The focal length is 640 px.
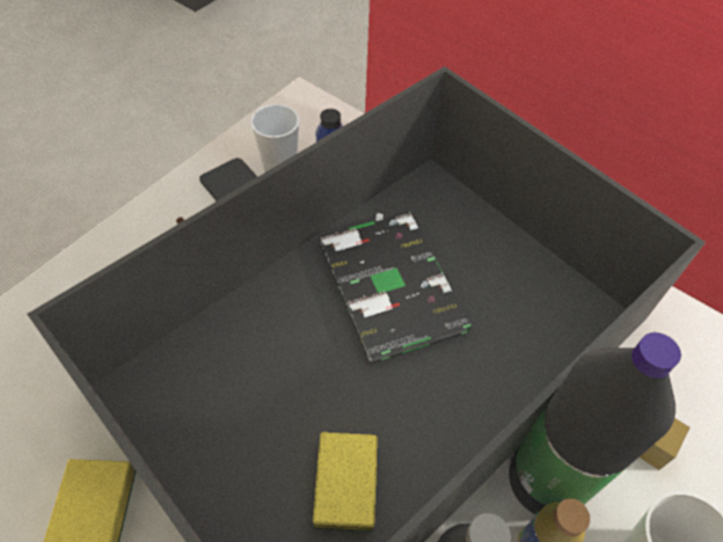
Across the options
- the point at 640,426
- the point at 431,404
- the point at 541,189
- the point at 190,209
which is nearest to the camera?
the point at 640,426

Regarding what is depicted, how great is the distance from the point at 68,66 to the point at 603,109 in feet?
6.407

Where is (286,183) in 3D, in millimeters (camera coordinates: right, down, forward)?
(-91, -107, 781)

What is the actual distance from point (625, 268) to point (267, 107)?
0.534 meters

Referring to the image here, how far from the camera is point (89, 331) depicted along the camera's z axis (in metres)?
0.705

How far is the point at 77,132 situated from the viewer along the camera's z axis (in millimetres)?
2079

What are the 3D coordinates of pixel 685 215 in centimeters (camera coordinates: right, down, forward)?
(52.9, -9.0, 104.6)

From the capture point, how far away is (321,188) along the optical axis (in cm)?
84.1

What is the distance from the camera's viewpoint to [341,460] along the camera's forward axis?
70.1cm

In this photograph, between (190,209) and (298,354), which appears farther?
(190,209)

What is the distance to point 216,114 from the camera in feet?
7.046

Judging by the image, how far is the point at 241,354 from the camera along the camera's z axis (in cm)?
79.9

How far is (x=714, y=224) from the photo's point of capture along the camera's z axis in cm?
102.2

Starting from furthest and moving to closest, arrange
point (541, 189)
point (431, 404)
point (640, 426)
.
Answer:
point (541, 189) > point (431, 404) > point (640, 426)

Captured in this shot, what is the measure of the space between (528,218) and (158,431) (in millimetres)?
562

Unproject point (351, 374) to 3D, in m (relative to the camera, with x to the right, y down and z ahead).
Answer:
(-0.012, 0.128, 0.788)

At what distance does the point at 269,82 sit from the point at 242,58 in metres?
0.170

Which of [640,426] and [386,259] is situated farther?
[386,259]

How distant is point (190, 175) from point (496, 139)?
0.457m

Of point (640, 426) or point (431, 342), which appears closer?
point (640, 426)

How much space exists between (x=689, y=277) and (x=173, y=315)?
874 mm

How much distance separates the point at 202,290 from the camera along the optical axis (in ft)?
2.632

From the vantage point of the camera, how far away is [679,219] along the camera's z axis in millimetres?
1058
